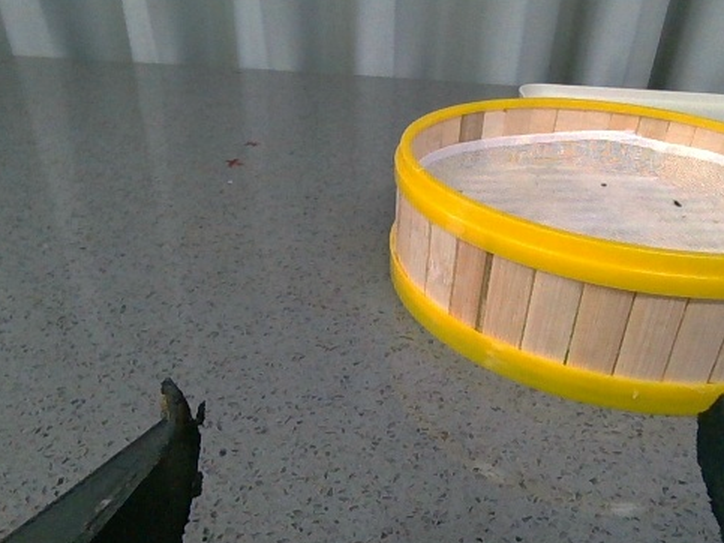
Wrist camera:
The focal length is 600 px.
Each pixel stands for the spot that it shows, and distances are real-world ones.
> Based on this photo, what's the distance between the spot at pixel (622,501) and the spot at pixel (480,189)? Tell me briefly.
Around 20.1 cm.
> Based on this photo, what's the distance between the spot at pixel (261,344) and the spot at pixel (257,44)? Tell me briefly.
Around 57.9 cm.
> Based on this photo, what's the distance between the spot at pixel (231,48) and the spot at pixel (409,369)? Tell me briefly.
Around 63.1 cm.
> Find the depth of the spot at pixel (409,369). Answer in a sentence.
I'd estimate 24.1 cm.
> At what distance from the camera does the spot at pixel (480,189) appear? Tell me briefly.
34.3 cm or so.
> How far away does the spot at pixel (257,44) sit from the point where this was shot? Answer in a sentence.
It's roughly 74.0 cm from the lens.
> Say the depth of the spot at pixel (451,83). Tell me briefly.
Close to 73.9 cm.
